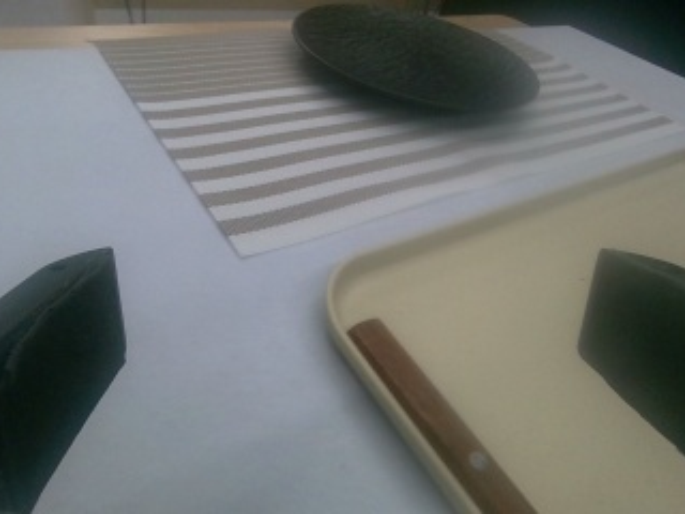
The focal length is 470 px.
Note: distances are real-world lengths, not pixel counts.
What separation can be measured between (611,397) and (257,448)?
0.481ft

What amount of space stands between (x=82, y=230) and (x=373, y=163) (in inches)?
6.76

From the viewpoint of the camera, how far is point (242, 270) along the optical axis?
0.672 ft

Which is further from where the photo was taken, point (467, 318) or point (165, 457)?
point (467, 318)

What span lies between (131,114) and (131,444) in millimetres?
209

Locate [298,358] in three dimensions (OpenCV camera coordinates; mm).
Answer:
(-17, 39, 179)

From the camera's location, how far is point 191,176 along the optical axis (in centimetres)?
24.4

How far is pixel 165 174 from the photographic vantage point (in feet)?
0.791

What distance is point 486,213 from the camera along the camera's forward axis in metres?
0.259

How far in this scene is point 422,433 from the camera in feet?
0.513

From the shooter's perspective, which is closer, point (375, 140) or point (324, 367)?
point (324, 367)

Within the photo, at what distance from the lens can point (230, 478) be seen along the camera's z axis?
14.2 cm

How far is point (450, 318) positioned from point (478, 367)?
0.025 m

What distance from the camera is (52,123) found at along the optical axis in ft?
0.826

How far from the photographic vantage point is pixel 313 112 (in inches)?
12.87

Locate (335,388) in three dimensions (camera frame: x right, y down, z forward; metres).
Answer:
(-0.003, 0.049, 0.173)

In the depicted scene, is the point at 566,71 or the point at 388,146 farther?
the point at 566,71

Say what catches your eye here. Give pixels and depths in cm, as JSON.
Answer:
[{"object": "brown handle", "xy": [431, 412], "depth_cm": 15.9}]
